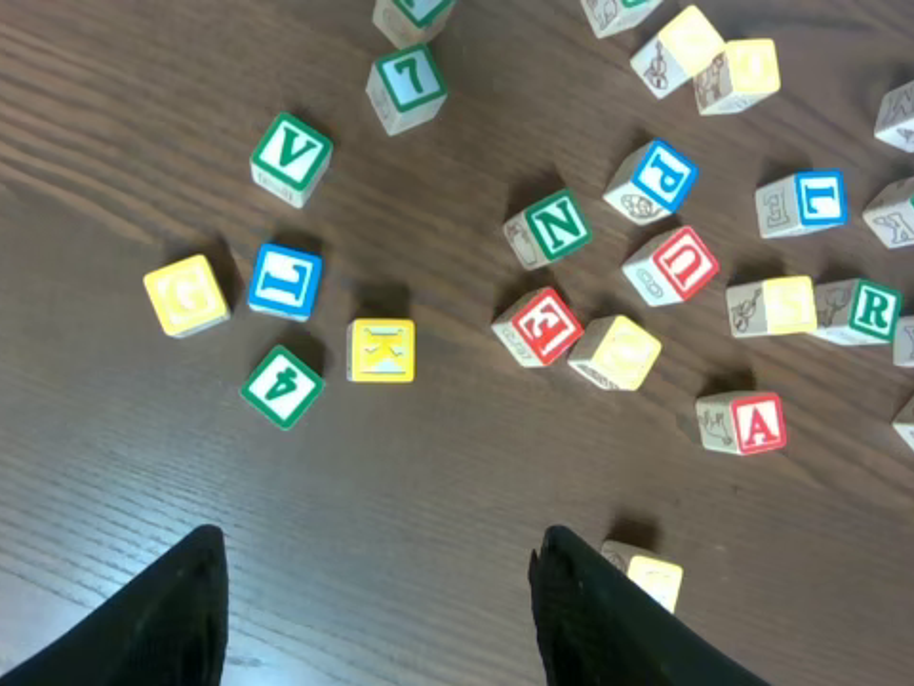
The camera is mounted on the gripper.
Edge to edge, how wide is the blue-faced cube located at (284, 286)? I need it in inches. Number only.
1.2
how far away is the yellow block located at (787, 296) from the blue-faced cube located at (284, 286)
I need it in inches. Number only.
10.6
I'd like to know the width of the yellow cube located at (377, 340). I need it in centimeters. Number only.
3.1
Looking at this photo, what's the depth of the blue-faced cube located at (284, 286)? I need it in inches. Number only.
11.6
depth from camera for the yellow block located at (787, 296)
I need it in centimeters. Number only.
33.3
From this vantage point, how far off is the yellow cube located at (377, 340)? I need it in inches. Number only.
11.8
